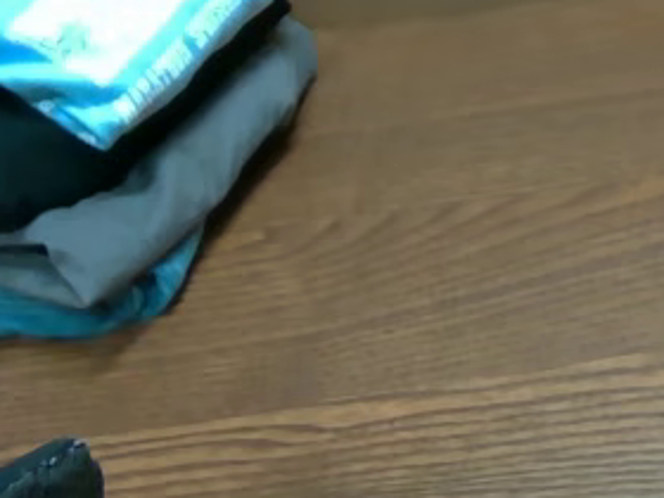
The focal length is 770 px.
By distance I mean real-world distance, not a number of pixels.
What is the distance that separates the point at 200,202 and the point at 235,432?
12.0 cm

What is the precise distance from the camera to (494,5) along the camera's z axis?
1.903ft

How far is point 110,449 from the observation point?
1.057 ft

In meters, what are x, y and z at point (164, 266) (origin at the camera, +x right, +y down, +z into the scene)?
(-0.073, 0.007, 0.367)

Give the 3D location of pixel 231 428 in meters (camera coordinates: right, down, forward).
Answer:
(-0.037, 0.070, 0.316)

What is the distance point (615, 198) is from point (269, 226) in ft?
0.59

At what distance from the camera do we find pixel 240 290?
37.9 cm

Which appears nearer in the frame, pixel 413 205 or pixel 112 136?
pixel 112 136

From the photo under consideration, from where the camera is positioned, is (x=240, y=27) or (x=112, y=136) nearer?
(x=112, y=136)

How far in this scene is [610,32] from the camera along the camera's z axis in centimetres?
51.4

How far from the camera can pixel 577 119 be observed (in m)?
0.44

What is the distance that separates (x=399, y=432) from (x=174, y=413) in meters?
0.09

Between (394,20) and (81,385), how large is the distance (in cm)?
36.9

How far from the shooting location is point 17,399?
355 millimetres

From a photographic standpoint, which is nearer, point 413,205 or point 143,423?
point 143,423

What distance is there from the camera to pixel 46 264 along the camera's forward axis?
0.34m

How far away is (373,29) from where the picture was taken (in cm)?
58.8

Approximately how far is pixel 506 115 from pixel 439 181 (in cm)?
7.6

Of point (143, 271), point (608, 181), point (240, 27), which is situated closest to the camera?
point (143, 271)

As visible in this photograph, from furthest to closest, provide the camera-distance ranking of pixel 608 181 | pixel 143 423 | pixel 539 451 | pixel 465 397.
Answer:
pixel 608 181
pixel 143 423
pixel 465 397
pixel 539 451

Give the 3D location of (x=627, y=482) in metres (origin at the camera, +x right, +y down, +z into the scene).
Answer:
(0.101, 0.081, 0.255)

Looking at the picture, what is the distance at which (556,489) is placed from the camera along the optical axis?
0.26 meters

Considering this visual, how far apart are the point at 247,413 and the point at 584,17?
39.1cm
